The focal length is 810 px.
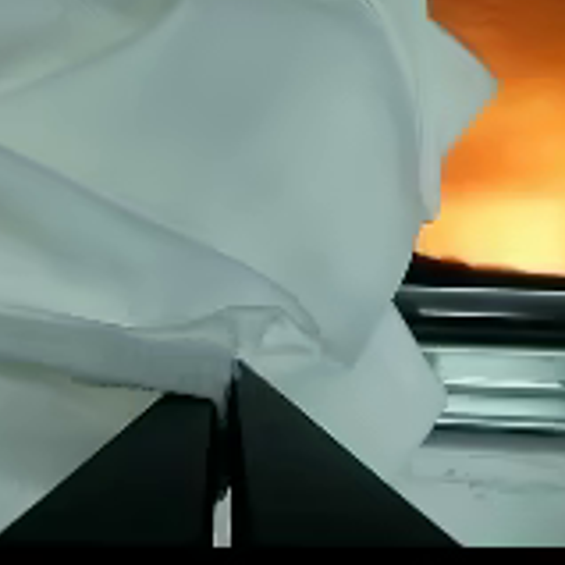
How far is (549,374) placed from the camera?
36.6 cm

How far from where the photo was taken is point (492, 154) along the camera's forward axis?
348mm

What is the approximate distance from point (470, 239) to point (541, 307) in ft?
0.14

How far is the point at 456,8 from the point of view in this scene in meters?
0.33

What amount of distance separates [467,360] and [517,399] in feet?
0.09

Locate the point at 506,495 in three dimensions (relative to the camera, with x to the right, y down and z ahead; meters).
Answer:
(0.100, 0.096, 0.374)

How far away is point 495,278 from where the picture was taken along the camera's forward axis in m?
0.36

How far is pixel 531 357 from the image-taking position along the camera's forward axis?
365 mm

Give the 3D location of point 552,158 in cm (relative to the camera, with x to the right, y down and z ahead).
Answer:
(11.1, -5.1, 34.7)

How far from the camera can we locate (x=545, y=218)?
0.35 meters

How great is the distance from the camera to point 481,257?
1.177 ft

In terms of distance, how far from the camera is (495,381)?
0.37m

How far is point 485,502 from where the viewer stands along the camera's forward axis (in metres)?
0.37

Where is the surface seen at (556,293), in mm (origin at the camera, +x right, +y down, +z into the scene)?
(117, 5, 360)

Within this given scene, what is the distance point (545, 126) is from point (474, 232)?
51 mm
